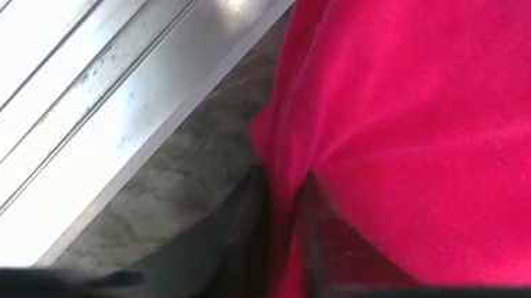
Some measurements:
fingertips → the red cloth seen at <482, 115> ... 6 centimeters
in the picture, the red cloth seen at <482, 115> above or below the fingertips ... above
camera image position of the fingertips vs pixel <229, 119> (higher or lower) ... lower
